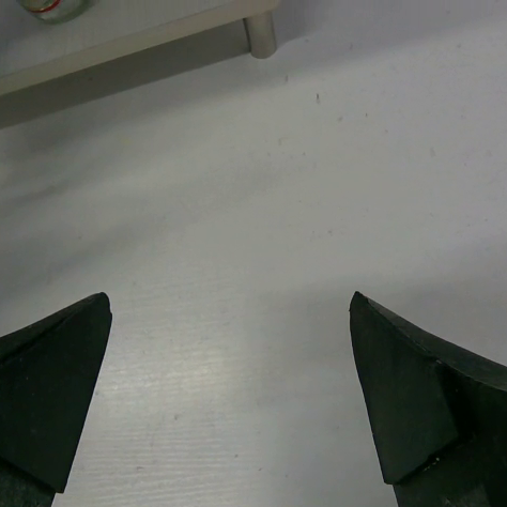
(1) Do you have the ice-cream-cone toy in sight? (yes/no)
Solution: no
(2) The shelf leg seen at (261, 36): nearer than 17 cm to the end effector's fingertips? (yes/no)
Solution: no
